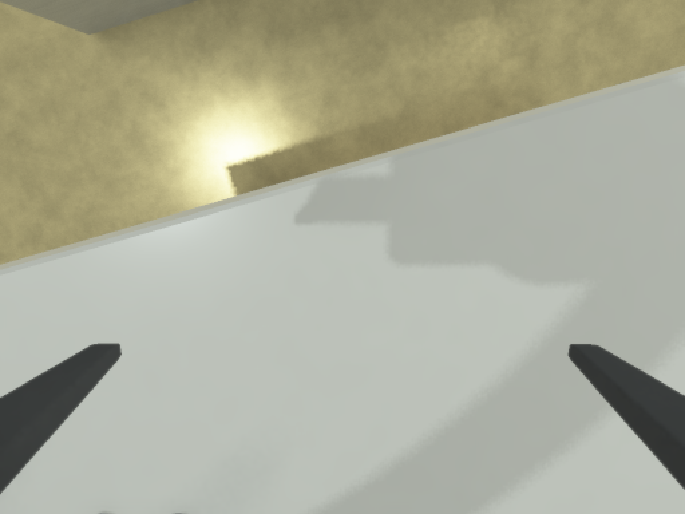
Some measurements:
- how far apart point (641, 293) and point (123, 8)
In cm, please. Tell me briefly.
- approx 99 centimeters
- Between point (641, 293) and point (230, 12), what's closest to the camera? Answer in a sentence.
- That's point (641, 293).
- Find the depth of point (337, 411). In cm, please. Answer in a sentence.
- Point (337, 411) sits about 21 centimeters away.
- What distance separates point (328, 249) from the camera in cm? Answer in a sentence.
- That's 19 centimeters.
- the depth at point (62, 287) in cm? Tell me briefly.
- About 20 centimeters from the camera.
